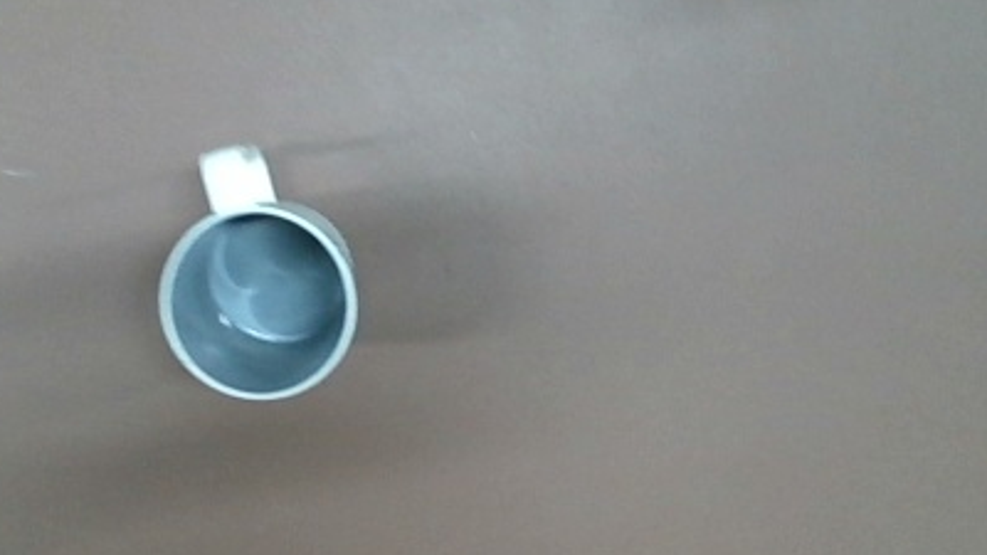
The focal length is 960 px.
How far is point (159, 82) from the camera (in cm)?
48.3
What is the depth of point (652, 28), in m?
0.484
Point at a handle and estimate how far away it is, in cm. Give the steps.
Pixel: (235, 173)
Edge pixels: (206, 185), (268, 170)
Apparent size = √((268 − 206)² + (185 − 170)²) = 64 px
Actual size ≈ 3.0 cm
Depth = focal length × actual size ÷ apparent size = 960 × 3.0 ÷ 64 = 45.0 cm
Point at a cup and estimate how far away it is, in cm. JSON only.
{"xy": [257, 282], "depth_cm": 49.9}
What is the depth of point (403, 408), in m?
0.518
